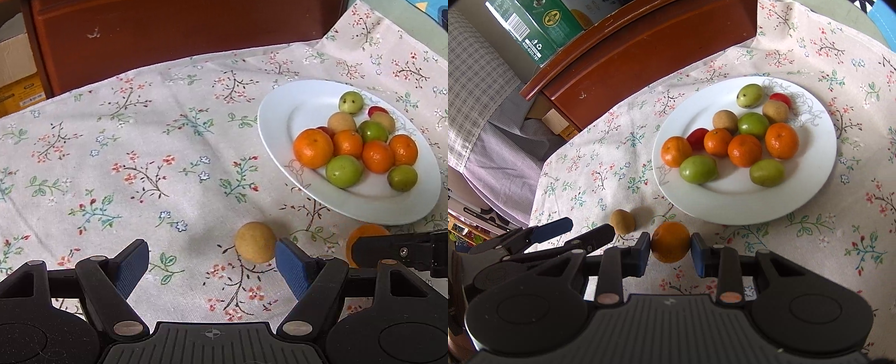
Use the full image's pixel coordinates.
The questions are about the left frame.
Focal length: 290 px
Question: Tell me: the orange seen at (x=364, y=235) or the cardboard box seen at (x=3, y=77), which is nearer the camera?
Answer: It looks like the orange is nearer.

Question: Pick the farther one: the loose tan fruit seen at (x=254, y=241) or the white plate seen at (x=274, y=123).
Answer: The white plate is the farther one.

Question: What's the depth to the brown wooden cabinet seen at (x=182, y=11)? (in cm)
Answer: Approximately 29.2cm.

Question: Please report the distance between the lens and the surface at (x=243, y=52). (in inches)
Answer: Around 14.5in.

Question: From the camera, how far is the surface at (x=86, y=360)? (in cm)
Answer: Estimated at 4.6cm.

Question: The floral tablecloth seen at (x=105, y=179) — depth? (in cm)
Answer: It's 22.7cm away.

